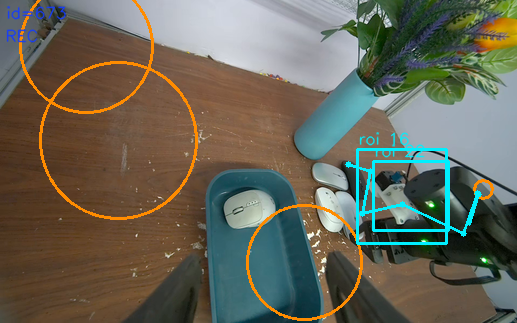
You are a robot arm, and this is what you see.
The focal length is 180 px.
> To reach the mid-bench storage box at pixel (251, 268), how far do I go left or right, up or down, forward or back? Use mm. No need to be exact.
Move 15 mm to the left, 206 mm down and 134 mm forward.
